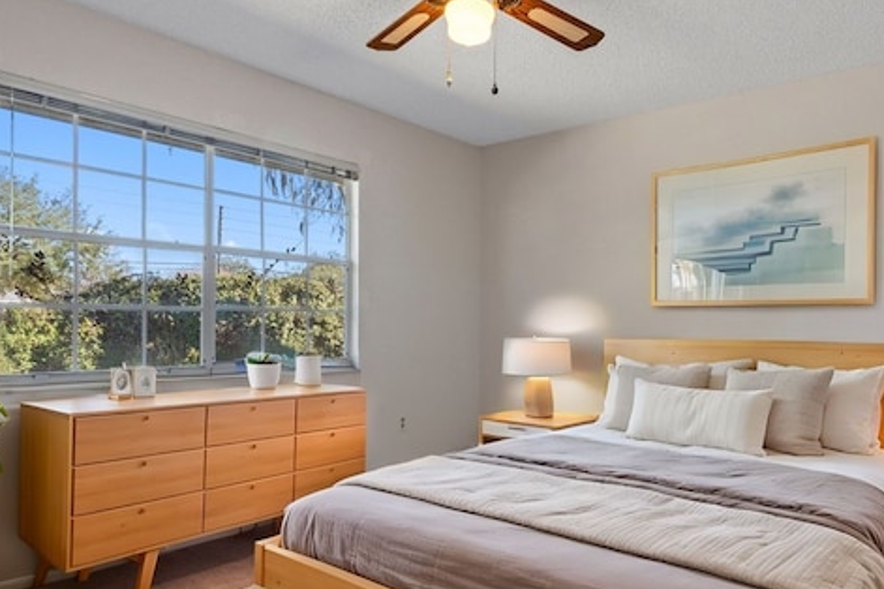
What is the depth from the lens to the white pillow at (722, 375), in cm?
366.3
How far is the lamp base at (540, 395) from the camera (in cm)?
444.1
